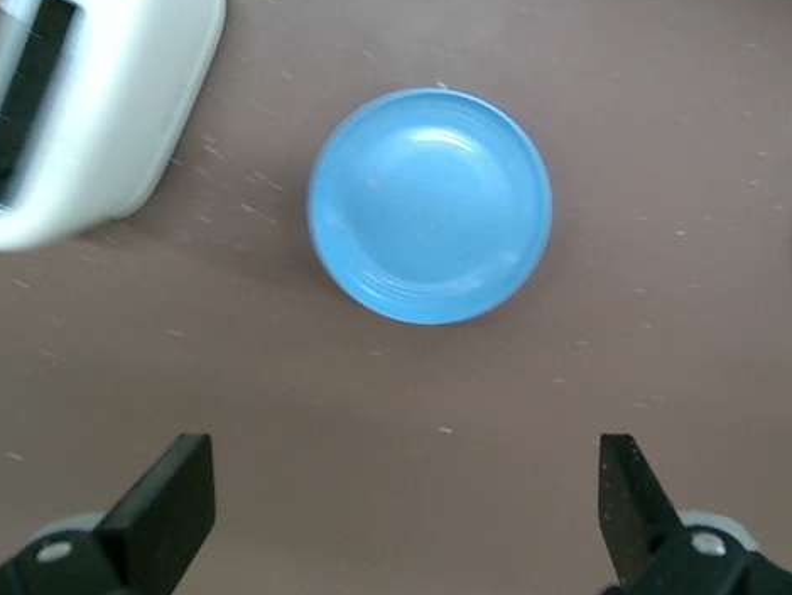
Question: If a crop mistakenly cut the toaster out of the photo, which half was removed, right or left?
Answer: left

Question: Should a person facing the camera turn left to look at the toaster?
Answer: no

